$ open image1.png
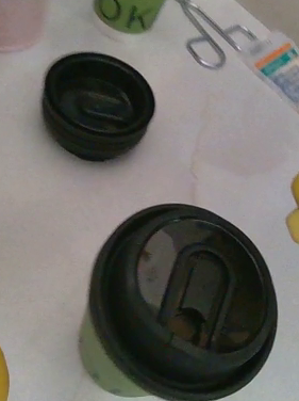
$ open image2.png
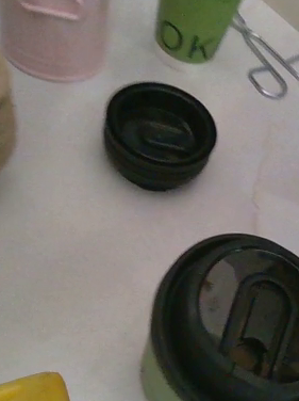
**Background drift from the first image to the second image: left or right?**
right

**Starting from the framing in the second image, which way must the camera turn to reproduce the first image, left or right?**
right

